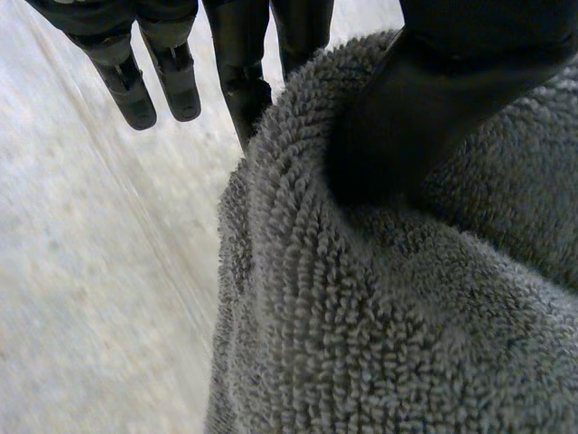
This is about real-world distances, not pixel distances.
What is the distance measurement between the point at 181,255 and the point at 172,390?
213 millimetres

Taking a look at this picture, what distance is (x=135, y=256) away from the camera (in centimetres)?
58.0

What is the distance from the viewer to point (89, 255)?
550 millimetres

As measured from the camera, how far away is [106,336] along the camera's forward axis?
0.527 metres

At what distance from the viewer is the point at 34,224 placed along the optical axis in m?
0.530

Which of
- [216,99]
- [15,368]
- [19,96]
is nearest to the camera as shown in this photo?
[15,368]

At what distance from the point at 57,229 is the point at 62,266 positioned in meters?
0.059

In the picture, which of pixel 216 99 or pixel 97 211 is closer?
pixel 97 211

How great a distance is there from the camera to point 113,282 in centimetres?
55.3

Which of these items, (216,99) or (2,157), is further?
(216,99)

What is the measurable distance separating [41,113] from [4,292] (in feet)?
0.959

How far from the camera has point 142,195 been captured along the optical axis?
614 mm

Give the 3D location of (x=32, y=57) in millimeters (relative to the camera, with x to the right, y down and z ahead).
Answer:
(-440, -279, 602)

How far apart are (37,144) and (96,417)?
427mm

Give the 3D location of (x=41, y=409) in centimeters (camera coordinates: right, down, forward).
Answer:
(-33.1, 25.3, 47.0)

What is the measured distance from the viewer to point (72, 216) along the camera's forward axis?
1.825ft

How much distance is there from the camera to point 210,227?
651mm

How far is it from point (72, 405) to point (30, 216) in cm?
28.1

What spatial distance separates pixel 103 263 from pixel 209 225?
0.602 ft

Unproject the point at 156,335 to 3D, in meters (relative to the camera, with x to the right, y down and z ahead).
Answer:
(-0.210, 0.183, 0.557)

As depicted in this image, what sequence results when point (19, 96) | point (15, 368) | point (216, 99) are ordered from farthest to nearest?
point (216, 99) → point (19, 96) → point (15, 368)

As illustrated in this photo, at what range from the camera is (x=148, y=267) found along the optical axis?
58.3 cm
